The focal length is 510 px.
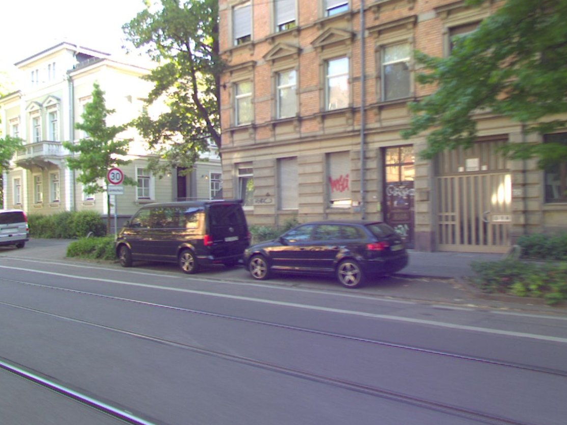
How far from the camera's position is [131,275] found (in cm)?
1421

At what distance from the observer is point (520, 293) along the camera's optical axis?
9242mm

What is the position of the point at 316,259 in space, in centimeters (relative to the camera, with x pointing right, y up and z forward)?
(73, -101, 1143)

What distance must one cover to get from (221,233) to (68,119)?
69.5 ft

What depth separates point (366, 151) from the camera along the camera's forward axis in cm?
1818

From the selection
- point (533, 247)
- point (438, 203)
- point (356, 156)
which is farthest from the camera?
point (356, 156)

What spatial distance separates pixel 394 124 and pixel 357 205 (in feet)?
9.96

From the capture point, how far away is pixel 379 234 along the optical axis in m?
10.8

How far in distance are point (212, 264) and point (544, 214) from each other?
9.51 meters

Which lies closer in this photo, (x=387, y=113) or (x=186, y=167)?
(x=387, y=113)

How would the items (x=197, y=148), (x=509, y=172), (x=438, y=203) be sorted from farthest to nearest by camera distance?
1. (x=197, y=148)
2. (x=438, y=203)
3. (x=509, y=172)

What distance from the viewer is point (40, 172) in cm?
3258

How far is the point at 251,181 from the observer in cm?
2254

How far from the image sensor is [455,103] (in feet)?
34.8

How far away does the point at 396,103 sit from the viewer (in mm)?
17380

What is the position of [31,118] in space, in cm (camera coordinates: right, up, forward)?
(-1694, 612, 3347)

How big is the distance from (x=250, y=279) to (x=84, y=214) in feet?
58.5

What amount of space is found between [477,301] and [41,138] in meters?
30.9

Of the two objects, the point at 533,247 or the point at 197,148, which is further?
the point at 197,148

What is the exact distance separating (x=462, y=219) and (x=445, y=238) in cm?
79

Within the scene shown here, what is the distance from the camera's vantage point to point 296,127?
19997 mm

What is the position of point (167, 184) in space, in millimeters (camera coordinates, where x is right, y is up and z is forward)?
(-7300, 1713, 31658)

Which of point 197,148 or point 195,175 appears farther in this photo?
point 195,175
